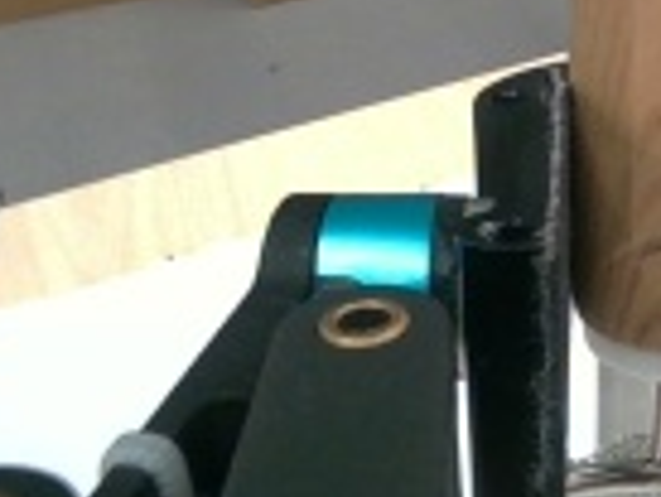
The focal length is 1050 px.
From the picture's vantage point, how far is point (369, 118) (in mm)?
614

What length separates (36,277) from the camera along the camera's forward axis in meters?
0.56

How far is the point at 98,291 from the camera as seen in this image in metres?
0.53

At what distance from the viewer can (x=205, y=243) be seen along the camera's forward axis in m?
0.56

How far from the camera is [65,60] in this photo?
184.5 cm

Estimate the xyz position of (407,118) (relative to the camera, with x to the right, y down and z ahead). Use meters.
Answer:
(0.045, -0.075, 0.610)

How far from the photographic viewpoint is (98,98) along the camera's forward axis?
1764 millimetres

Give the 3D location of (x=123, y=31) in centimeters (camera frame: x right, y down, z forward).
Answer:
(-34.5, -37.6, 189.0)

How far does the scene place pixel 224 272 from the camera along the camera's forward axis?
52.2cm

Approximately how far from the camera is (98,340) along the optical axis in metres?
0.51

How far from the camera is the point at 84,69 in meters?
1.82

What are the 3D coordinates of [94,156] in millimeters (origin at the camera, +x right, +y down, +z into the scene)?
(-336, -141, 1662)

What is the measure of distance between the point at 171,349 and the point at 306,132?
16.9cm
